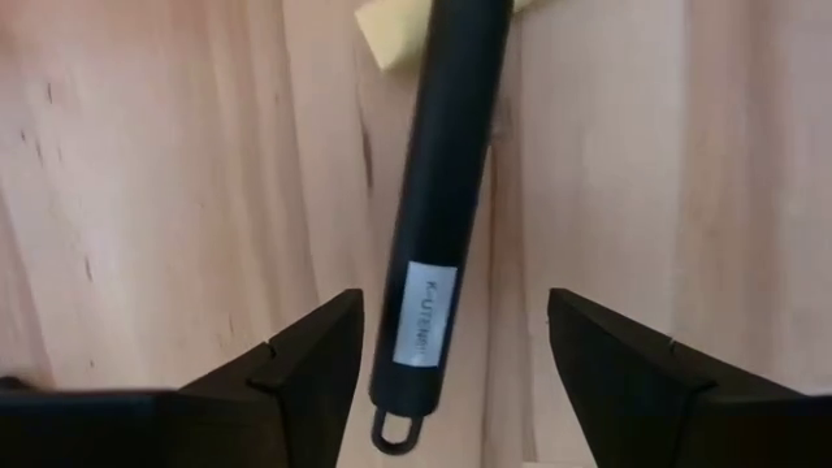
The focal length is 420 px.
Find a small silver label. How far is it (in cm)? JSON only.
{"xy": [429, 284], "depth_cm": 10.4}
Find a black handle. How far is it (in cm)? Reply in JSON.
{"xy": [469, 21], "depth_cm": 9.8}
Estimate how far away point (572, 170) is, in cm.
12.4
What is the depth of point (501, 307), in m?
0.135
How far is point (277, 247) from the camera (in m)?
0.142
